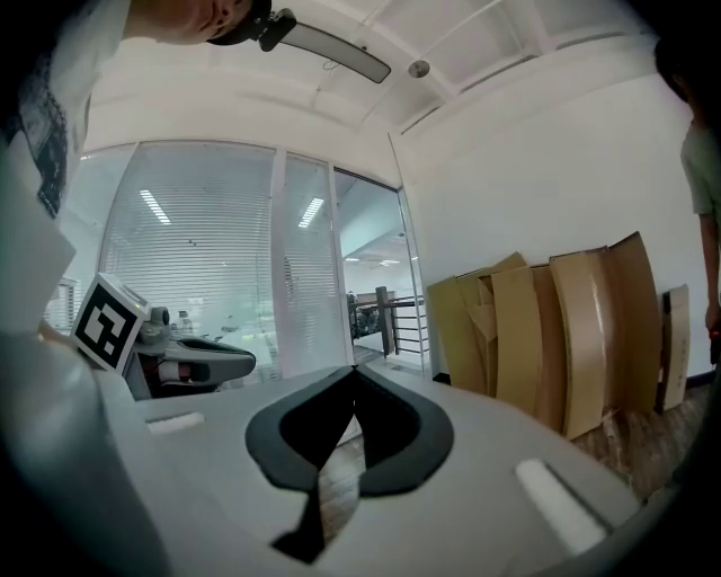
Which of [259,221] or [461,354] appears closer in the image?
[259,221]

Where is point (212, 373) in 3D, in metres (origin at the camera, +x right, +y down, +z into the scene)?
(-0.140, 0.087, 0.121)

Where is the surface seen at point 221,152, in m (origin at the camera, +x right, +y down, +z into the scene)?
(-0.913, -0.865, 0.772)

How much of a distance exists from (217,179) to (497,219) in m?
2.060

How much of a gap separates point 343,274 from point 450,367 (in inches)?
46.41

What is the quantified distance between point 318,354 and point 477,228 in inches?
64.27

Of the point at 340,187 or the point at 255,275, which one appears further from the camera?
the point at 340,187

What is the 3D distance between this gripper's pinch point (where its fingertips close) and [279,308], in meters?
0.924

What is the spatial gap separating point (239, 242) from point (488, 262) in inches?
71.00

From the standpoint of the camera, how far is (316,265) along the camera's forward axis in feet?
3.574

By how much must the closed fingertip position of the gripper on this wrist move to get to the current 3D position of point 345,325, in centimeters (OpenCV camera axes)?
(-8.7, 23.4, 102.5)

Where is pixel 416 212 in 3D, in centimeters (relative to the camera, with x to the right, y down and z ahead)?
(64.3, -79.4, 178.3)

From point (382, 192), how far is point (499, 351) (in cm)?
170.8

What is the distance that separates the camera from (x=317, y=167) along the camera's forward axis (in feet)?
3.886

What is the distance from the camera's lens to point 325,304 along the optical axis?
1.088m

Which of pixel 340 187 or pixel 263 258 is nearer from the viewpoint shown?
pixel 263 258

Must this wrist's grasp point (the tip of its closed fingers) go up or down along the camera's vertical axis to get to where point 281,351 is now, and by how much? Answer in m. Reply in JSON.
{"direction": "down", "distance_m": 0.333}

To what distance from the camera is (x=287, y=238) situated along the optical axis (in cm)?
100.1

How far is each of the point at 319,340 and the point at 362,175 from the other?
145.6cm

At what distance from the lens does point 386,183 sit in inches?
63.32

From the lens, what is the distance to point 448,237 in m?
1.527

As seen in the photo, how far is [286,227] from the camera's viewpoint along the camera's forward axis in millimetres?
1003

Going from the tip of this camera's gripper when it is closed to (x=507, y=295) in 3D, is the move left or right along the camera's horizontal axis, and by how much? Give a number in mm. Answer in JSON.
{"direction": "right", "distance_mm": 1018}

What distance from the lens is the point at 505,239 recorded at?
43.39 inches

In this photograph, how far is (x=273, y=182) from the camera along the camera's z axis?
38.01 inches
